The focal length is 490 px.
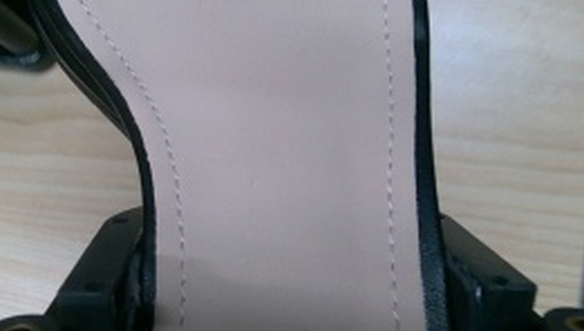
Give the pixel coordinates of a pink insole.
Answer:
(287, 162)

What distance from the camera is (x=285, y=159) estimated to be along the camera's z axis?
0.068 metres

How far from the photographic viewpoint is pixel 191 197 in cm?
6.6

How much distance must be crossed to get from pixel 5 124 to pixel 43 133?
2.1 cm

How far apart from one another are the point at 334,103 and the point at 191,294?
33 millimetres

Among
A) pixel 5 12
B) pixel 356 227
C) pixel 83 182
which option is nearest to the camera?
pixel 356 227

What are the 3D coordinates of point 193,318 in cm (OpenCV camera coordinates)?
(-1.3, 2.0, 6.1)

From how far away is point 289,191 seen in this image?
2.61 inches

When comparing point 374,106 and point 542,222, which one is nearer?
point 374,106

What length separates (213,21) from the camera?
0.235 ft

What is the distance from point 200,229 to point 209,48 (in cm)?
2.6

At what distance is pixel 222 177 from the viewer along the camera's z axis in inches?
2.62

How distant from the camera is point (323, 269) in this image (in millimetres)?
64

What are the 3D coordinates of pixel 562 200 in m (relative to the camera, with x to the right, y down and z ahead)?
(0.123, 0.017, 0.238)

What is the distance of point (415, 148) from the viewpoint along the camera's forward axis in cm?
7.0

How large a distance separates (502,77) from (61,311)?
9.13 inches

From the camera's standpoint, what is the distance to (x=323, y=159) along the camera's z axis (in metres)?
0.068
